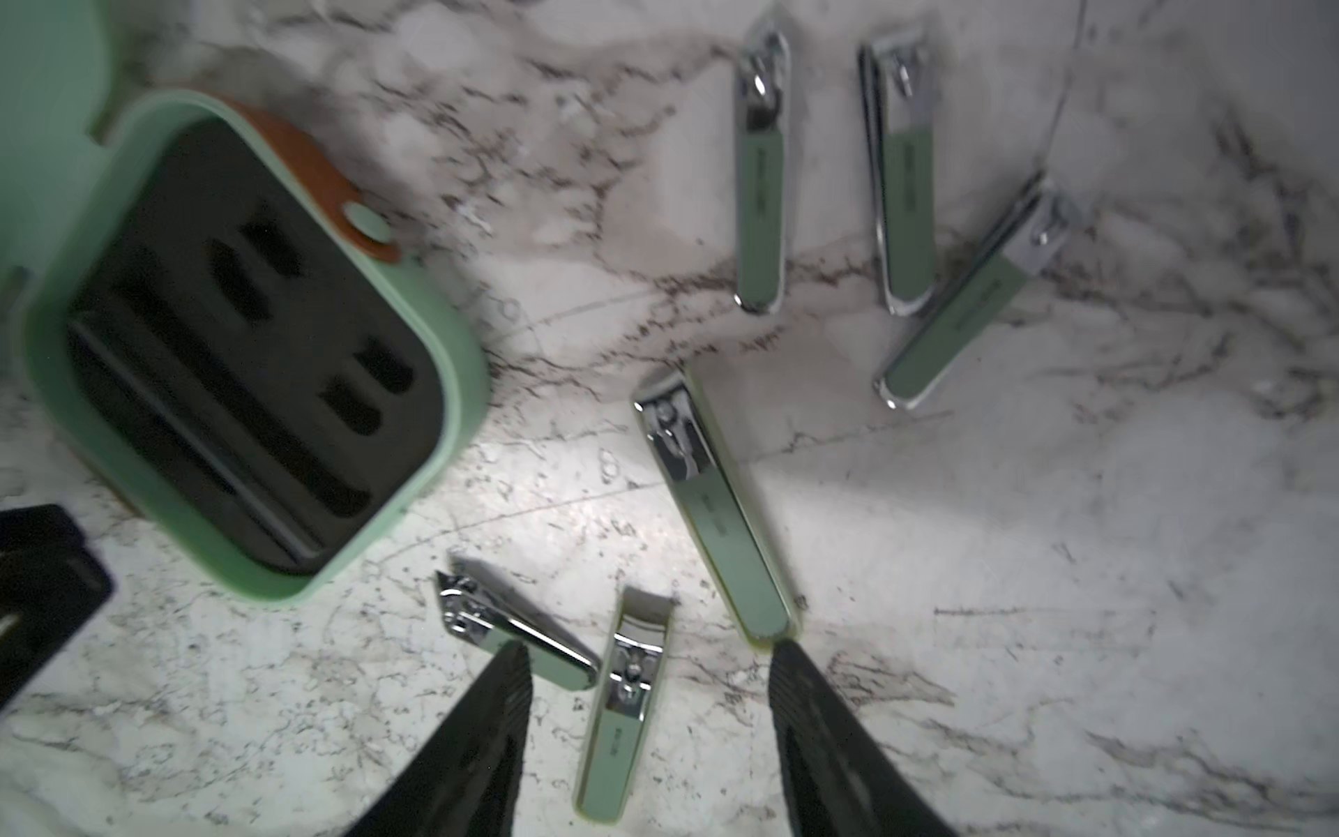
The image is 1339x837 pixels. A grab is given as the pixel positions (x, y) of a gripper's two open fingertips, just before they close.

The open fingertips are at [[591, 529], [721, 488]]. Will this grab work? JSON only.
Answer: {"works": false, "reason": "finger_hits_object"}

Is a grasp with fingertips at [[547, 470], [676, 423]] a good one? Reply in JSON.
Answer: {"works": false, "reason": "finger_hits_object"}

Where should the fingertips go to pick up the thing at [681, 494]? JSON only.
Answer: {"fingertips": [[658, 542], [789, 488]]}

